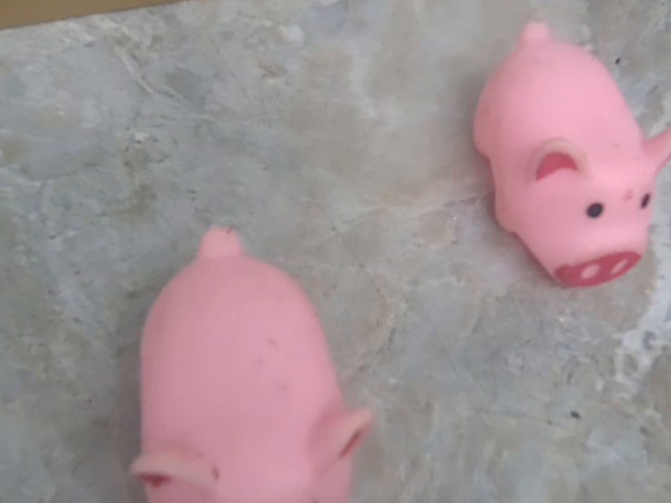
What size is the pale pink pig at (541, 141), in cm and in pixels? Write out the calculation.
Actual size ~ 4.0 cm
Edges: (482, 95), (649, 226)
Apparent size = sqrt((649 - 482)**2 + (226 - 95)**2) = 212 px
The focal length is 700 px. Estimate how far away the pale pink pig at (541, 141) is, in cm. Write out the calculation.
Distance = focal length * actual size / apparent size = 700 * 4.0 / 212 = 13.2 cm
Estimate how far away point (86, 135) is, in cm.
14.6
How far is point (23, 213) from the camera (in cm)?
13.5
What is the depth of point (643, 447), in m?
0.131
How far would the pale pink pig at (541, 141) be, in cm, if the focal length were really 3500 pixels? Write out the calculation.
Distance = focal length * actual size / apparent size = 3500 * 4.0 / 212 = 66.0 cm
